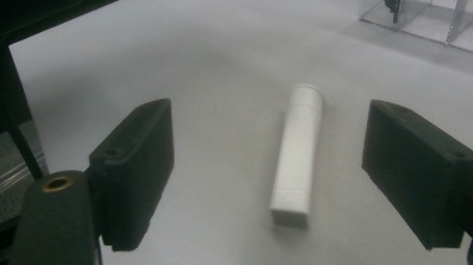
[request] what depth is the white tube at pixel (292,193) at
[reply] Estimated at 15.1 centimetres.
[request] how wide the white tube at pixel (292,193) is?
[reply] It's about 1.8 centimetres across.
